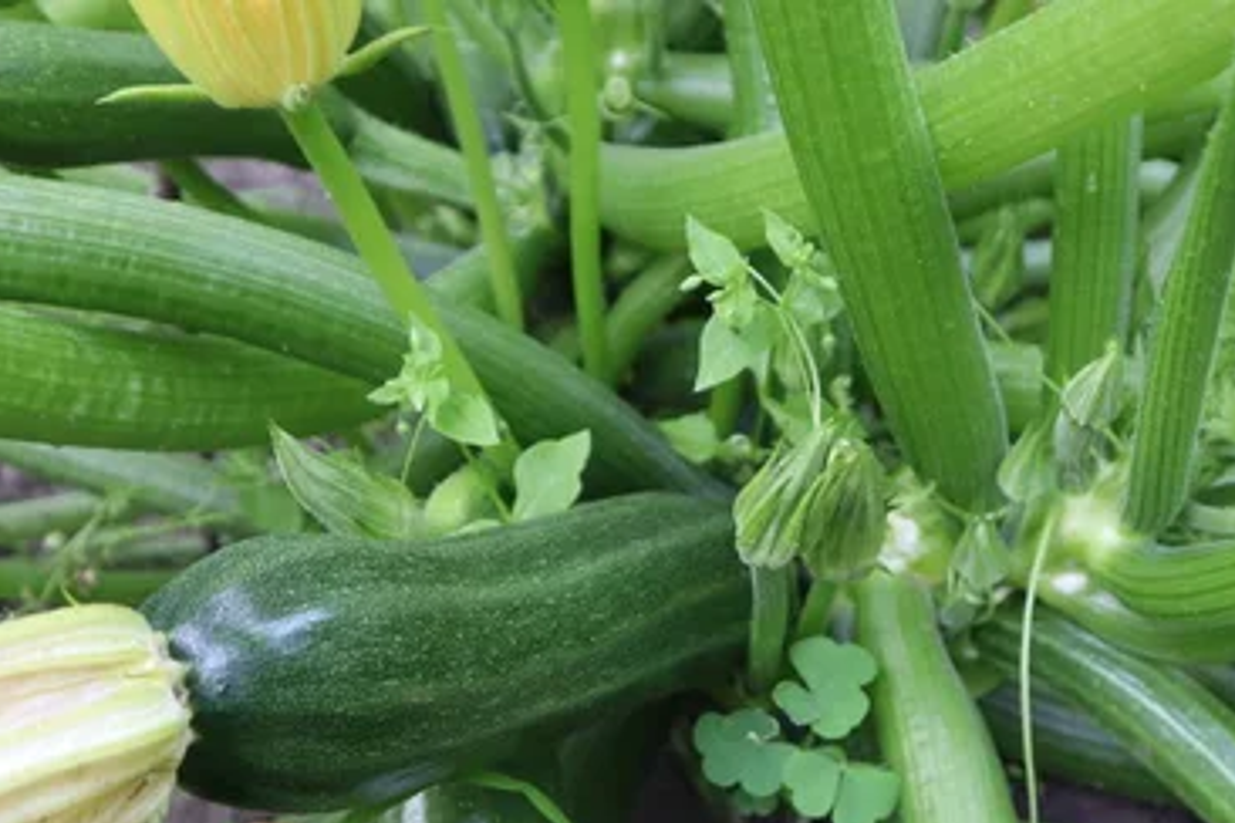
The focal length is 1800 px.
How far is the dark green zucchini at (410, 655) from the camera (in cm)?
38.2
